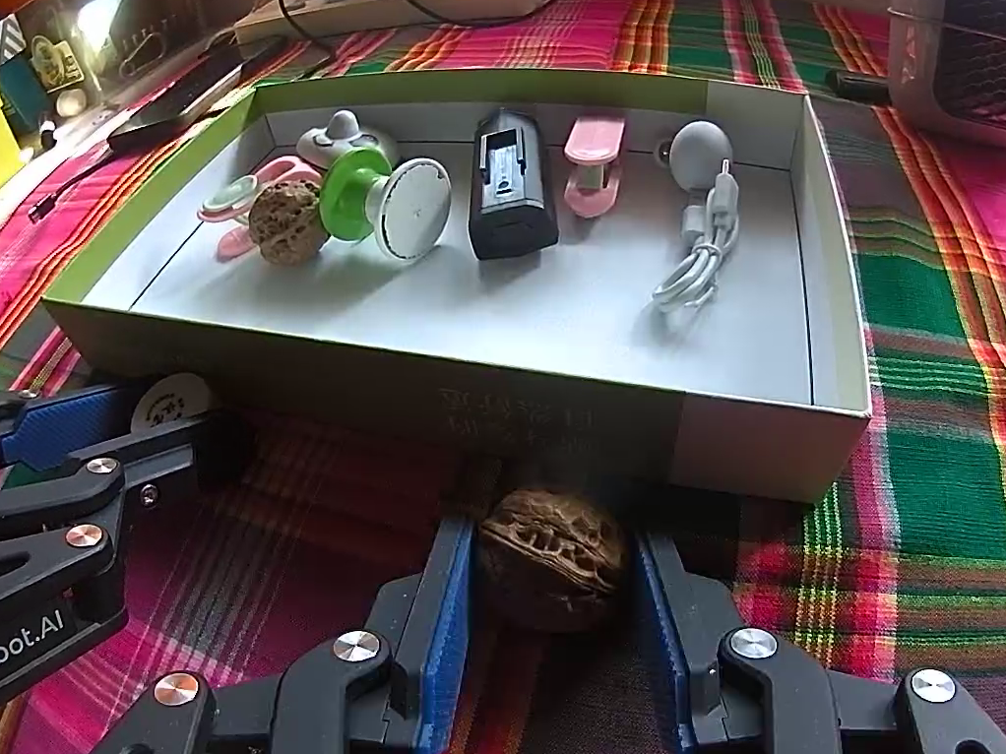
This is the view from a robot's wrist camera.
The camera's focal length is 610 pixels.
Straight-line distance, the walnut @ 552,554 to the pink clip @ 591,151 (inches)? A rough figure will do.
5 in
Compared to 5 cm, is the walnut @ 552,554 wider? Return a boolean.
False
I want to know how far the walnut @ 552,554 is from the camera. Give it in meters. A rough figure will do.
0.10 m
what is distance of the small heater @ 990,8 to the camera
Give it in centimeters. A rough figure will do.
18 cm
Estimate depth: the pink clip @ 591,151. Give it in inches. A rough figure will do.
7 in
